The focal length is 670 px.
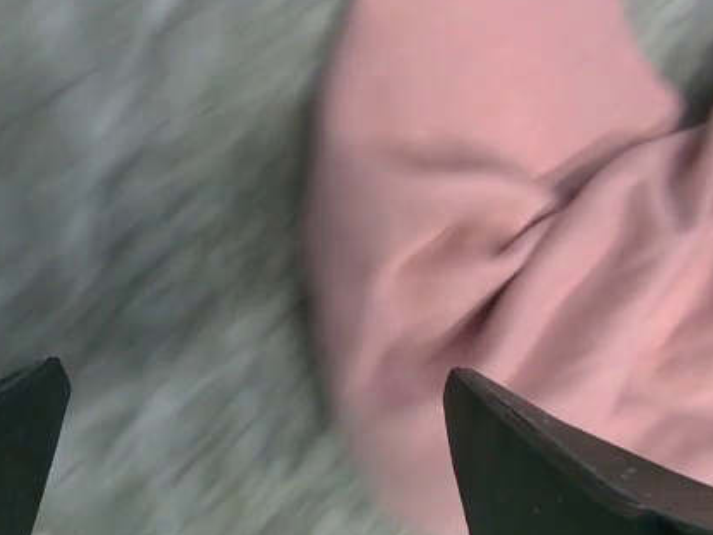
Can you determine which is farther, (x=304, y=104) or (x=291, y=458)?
(x=291, y=458)

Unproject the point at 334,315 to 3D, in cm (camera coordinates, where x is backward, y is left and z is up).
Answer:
(-18.3, 0.6, -1.3)

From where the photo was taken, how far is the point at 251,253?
175 mm

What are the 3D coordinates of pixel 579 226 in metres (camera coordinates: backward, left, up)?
(-0.227, -0.071, 0.013)

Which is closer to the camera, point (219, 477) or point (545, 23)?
point (219, 477)

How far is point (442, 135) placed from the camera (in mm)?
207

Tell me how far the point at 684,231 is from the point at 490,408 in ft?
0.49

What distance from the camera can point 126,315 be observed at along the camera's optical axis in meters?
0.16

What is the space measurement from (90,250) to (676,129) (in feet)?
0.81

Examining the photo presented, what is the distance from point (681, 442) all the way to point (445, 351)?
10.7 centimetres

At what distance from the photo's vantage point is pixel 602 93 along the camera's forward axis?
10.06 inches

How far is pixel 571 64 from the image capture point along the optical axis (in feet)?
0.79

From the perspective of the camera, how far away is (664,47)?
0.28 meters

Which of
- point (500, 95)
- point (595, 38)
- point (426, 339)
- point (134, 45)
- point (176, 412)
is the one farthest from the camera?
point (595, 38)

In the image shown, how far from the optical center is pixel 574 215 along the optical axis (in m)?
0.23

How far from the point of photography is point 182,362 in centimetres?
17.0

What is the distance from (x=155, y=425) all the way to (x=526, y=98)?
156 mm

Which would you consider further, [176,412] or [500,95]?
[500,95]

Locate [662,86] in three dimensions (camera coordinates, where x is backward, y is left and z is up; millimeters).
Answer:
(-279, -118, 70)

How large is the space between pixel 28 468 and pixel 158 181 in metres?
0.07

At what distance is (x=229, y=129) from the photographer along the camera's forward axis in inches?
6.41

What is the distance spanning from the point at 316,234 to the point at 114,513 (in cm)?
9.1

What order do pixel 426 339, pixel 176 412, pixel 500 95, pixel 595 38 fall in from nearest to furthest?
pixel 176 412
pixel 426 339
pixel 500 95
pixel 595 38
